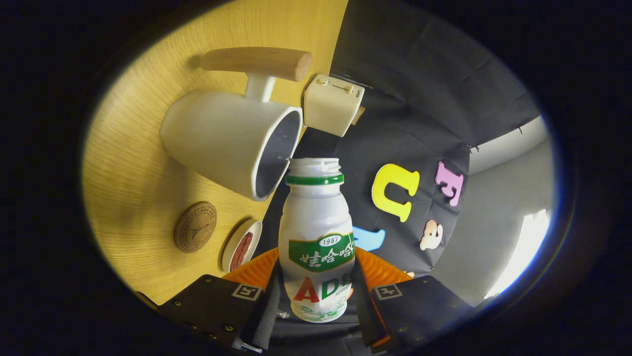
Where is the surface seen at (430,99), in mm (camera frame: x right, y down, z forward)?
(609, -532, 600)

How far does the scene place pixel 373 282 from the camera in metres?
0.080

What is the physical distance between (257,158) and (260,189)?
41 mm

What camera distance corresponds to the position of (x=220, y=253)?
24.1 cm

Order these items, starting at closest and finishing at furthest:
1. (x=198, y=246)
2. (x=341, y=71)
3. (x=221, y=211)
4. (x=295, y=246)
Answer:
(x=295, y=246) → (x=198, y=246) → (x=221, y=211) → (x=341, y=71)

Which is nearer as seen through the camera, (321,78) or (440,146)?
(321,78)

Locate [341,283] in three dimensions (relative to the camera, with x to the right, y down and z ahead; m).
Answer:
(0.017, 0.084, 0.098)

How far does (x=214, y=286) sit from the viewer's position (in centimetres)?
5.9

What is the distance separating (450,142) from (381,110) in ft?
1.777

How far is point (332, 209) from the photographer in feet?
0.309

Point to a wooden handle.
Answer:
(257, 63)

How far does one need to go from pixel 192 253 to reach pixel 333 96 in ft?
1.479

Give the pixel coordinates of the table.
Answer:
(133, 207)

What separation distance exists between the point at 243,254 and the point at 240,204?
156 mm

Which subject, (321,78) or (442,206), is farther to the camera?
(442,206)

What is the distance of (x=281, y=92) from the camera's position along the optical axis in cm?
23.0

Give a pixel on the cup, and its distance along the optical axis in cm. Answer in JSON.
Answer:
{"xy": [232, 141], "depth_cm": 6.2}

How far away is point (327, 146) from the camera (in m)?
0.708

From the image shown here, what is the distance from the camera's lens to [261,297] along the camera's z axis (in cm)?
6.3

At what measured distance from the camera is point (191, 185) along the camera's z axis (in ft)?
0.406
